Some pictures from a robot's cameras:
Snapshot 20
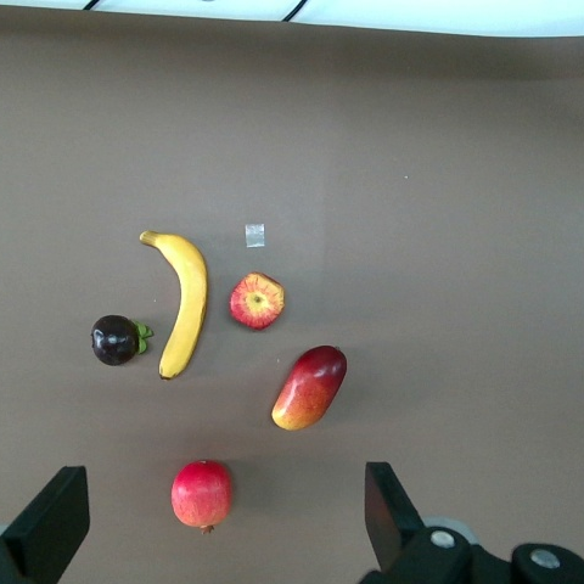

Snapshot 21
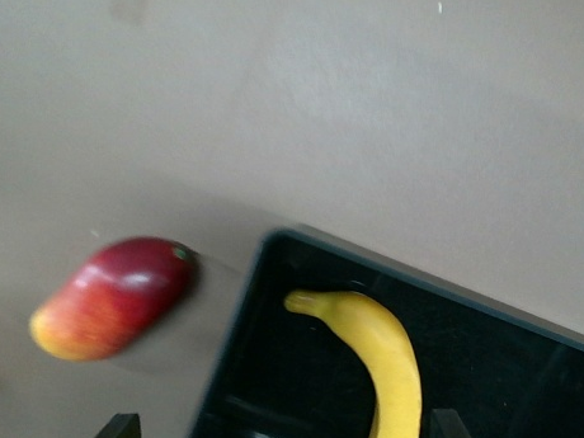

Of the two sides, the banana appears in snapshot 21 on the right.
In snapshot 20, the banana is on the left.
